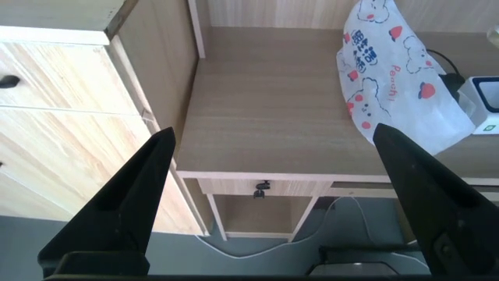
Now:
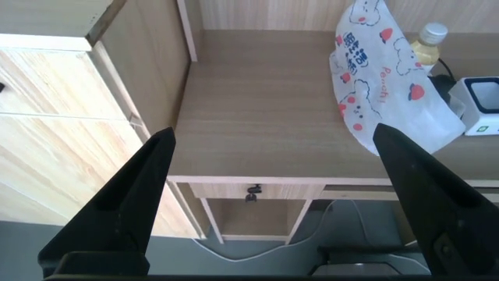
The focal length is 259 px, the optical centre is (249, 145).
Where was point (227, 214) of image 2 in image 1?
[231, 211]
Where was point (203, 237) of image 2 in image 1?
[207, 234]
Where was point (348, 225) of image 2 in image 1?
[350, 224]
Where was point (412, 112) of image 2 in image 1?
[422, 111]
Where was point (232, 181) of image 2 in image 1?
[241, 177]
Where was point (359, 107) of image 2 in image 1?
[366, 105]
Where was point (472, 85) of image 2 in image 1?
[480, 84]
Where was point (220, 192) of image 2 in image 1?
[228, 188]
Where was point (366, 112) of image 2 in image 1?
[375, 110]
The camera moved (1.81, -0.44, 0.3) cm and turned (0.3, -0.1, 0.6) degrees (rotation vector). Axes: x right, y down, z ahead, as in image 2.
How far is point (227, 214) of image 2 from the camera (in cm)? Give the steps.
Same point in image 1: (231, 211)
Lens distortion: small
Without the rotation = (231, 211) rotated by (-0.3, 0.1, -0.6) degrees = (232, 213)
Disparity in x = 232 − 227 = 5 px, too small to triangulate
Estimated depth ≈ 103.1 cm
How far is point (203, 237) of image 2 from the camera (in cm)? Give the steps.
Same point in image 1: (207, 234)
Lens distortion: small
Without the rotation = (207, 234) rotated by (-0.3, 0.1, -0.6) degrees = (208, 236)
Disparity in x = 208 − 203 = 5 px, too small to triangulate
Estimated depth ≈ 106.1 cm
